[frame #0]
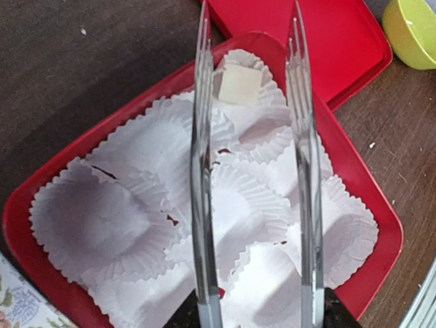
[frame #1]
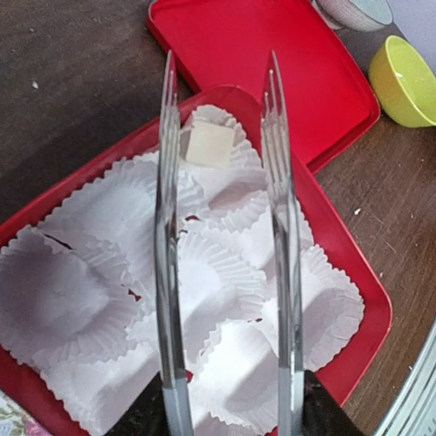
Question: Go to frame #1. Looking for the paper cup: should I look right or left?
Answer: left

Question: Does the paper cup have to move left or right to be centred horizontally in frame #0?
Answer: right

